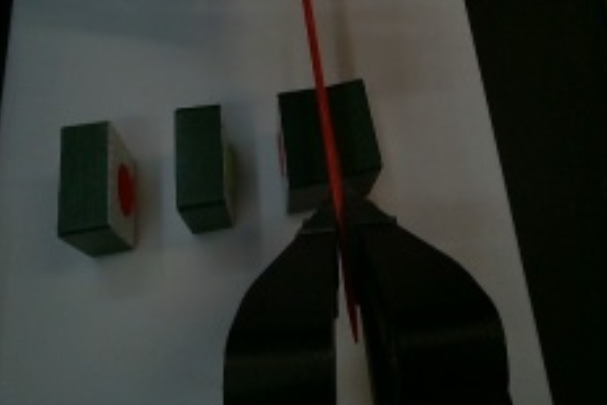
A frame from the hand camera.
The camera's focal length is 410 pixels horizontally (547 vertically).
How wide is the larger block at pixel (95, 190) from the gripper's point of view? Something like 3.2 centimeters.
